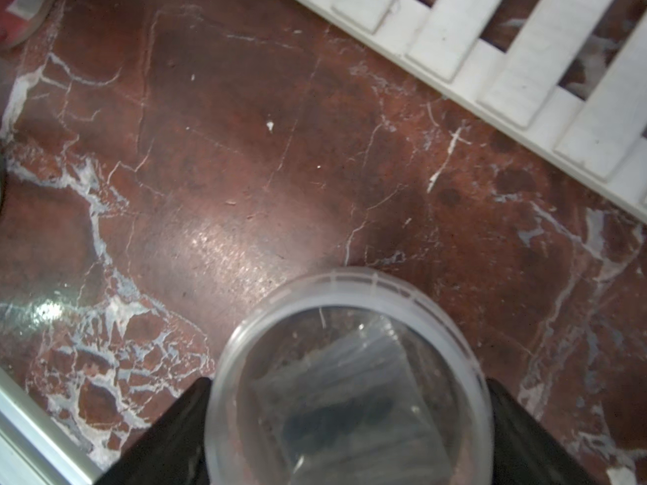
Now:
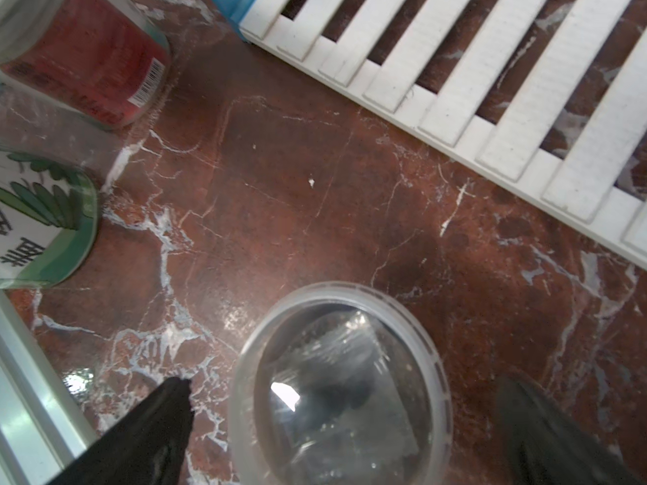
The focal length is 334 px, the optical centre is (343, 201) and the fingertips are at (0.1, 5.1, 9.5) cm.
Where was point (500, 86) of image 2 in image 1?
out of view
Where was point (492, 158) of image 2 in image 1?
[499, 100]
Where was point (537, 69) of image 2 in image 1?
out of view
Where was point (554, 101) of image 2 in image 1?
[582, 20]
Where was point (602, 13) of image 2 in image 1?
out of view
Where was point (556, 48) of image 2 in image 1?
out of view
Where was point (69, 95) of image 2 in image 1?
out of view
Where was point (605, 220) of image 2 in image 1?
[626, 178]
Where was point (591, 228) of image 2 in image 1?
[608, 187]
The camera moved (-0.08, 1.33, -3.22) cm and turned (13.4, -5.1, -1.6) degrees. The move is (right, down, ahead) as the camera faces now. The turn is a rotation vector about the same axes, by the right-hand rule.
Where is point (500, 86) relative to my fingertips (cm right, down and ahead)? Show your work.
In image 1: out of view, so can't triangulate
Estimated depth ≈ 16.4 cm
Right of the camera ≈ 7.7 cm
Down from the camera ≈ -5.3 cm
Offset = (right, down, depth) − fingertips = (7.7, -5.3, 16.4) − (0.1, 5.1, 9.5) = (7.6, -10.4, 6.9) cm
Between the fingers? no
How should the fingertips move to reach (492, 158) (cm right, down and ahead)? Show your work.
In image 1: (499, 100)
Lens distortion: small
Without the rotation = (499, 100) rotated by (-13.4, 5.1, 1.6) degrees = (531, 183)
Disparity in x = 531 − 492 = 39 px
Pixels from centre = 531 − 343 = 188 px
Depth = (focal length × move right − pixels from centre × move ahead) ÷ disparity = (334 × (-0.08) − 188 × (-3.22)) ÷ 39 = (-26.72 − (-605.36)) ÷ 39 = 578.64 ÷ 39 = 14.8 cm
Right of the camera ≈ 6.6 cm
Down from the camera ≈ -1.7 cm
Offset = (right, down, depth) − fingertips = (6.6, -1.7, 14.8) − (0.1, 5.1, 9.5) = (6.5, -6.8, 5.3) cm
Between the fingers? no
